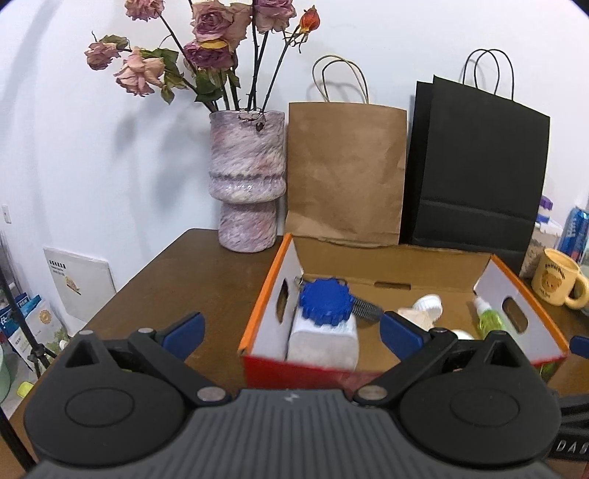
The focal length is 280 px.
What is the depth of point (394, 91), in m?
0.426
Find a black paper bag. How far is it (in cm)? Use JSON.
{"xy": [475, 172], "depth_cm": 36.0}
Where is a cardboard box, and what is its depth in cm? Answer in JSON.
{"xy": [391, 276], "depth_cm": 39.6}
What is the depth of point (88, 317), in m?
0.845
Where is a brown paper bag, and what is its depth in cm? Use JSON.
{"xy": [346, 150], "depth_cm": 43.2}
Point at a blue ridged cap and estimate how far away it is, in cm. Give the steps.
Position in the image: (326, 301)
Opposite edges: (299, 302), (353, 302)
Size in the image = 353 - 299 = 54 px
Real size ≈ 5.3 cm
Distance = focal length × real size / size in the image = 280 × 5.3 / 54 = 27.5 cm
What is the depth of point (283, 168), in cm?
45.5
